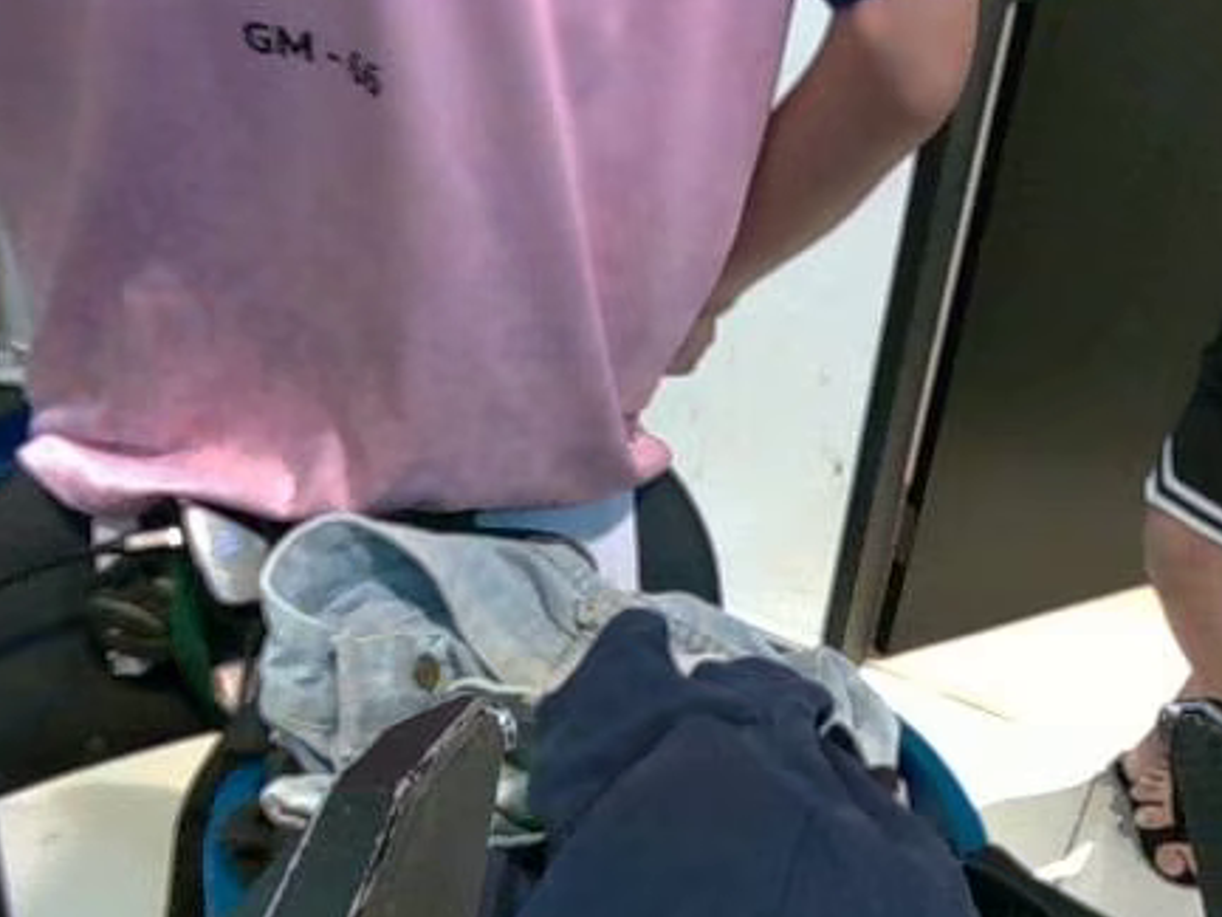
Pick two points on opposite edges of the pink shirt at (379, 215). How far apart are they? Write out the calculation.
Actual size ≈ 32.1 cm
Endpoints: (7, 215), (737, 215)
Size in pixels = 737 - 7 = 730 px
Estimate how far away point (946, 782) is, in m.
0.524
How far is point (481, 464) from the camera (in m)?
0.547
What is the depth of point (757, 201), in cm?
55.2
